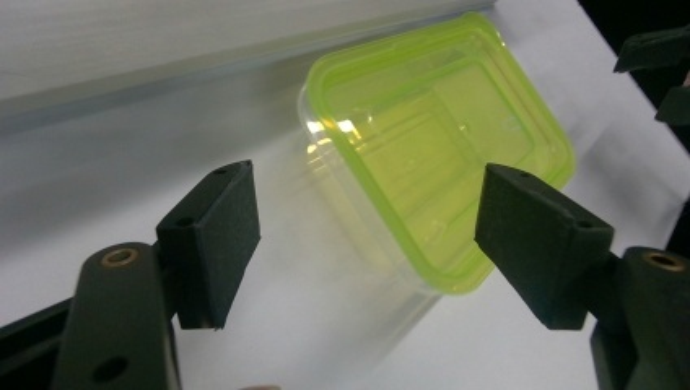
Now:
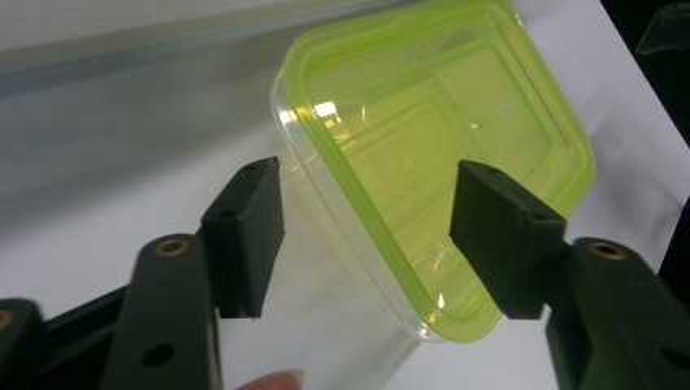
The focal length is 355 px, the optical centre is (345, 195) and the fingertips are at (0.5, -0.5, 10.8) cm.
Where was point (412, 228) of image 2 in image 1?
[418, 216]
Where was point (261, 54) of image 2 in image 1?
[286, 75]
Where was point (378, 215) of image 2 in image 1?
[389, 205]
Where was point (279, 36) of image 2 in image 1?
[300, 60]
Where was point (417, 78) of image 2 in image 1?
[416, 91]
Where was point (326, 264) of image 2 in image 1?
[340, 245]
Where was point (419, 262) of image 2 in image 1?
[424, 243]
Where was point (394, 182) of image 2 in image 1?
[400, 178]
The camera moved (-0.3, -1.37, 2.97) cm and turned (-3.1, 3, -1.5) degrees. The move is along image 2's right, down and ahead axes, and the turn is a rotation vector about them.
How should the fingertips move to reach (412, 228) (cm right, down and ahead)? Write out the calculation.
Same point in image 1: (418, 216)
Lens distortion: small
Corrected for the turn = (418, 216) rotated by (3.1, -3, 1.5) degrees = (398, 198)
Disparity in y = 198 - 228 = -30 px
Pixels from centre = 198 - 195 = 3 px
Depth = (focal length * move down - pixels from centre * move ahead) / disparity = (355 * (-1.37) - 3 * 2.97) / (-30) = (-486.35 - 8.91) / (-30) = -495.26 / (-30) = 16.5 cm
Right of the camera = (x - centre x) * depth / focal length = (412 - 345) * 16.5 / 355 = 3.1 cm
Down from the camera = (y - centre y) * depth / focal length = (228 - 195) * 16.5 / 355 = 1.5 cm
From the fingertips = (right, down, depth) - fingertips = (3.1, 1.5, 16.5) - (0.5, -0.5, 10.8) = (2.6, 2.0, 5.7) cm
Between the fingers? no
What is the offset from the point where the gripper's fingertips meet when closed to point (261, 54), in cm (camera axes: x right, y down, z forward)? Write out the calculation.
Same point in image 1: (286, 75)
Lens distortion: small
Corrected for the turn = (286, 75) rotated by (3.1, -3, 1.5) degrees = (269, 50)
Disparity in x = 269 - 261 = 8 px, too small to triangulate
Depth by eye ~ 15.6 cm
Right of the camera = (x - centre x) * depth / focal length = (261 - 345) * 15.6 / 355 = -3.7 cm
Down from the camera = (y - centre y) * depth / focal length = (54 - 195) * 15.6 / 355 = -6.2 cm
From the fingertips = (right, down, depth) - fingertips = (-3.7, -6.2, 15.6) - (0.5, -0.5, 10.8) = (-4.2, -5.7, 4.8) cm
Between the fingers? no
